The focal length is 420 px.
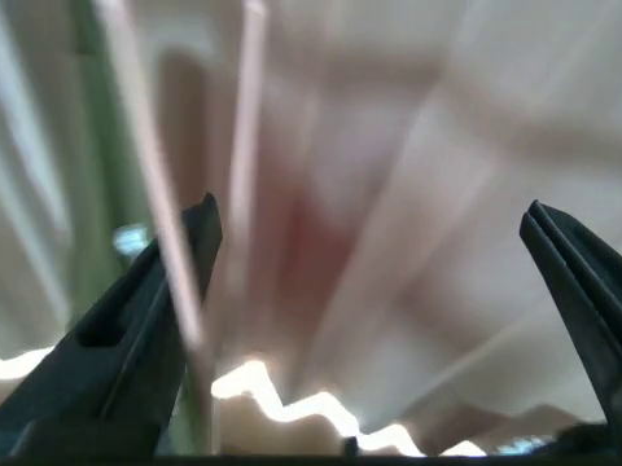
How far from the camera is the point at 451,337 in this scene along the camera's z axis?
645 millimetres

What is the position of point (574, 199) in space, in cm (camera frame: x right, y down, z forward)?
(26.3, -3.3, 39.7)

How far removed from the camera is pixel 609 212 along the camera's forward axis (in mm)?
404

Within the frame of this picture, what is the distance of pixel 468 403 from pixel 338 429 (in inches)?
12.65

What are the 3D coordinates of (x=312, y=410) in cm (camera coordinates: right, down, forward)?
(0.6, 41.7, 98.1)

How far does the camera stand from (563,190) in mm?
390

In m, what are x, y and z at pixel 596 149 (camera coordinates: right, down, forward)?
(0.250, -0.073, 0.346)

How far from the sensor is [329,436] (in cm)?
95.6

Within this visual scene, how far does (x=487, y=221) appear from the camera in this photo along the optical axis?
1.455 ft

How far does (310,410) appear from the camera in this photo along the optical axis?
0.981 meters

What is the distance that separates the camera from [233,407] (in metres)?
0.966

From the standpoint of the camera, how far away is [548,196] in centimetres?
39.8

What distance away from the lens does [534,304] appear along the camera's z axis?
1.782 feet
